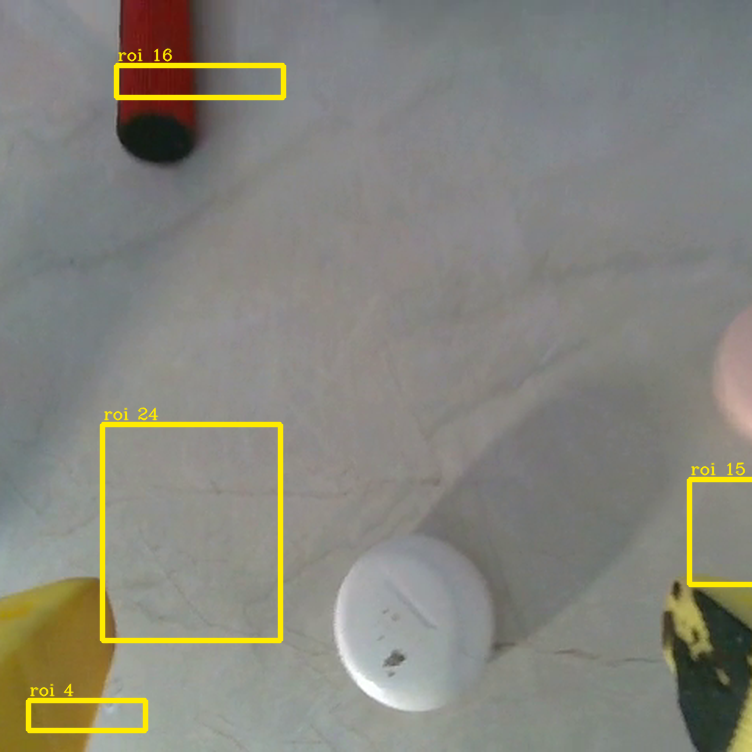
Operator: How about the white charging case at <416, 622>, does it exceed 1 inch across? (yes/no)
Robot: yes
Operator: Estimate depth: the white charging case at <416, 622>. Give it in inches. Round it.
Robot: The white charging case at <416, 622> sits about 7 inches away.
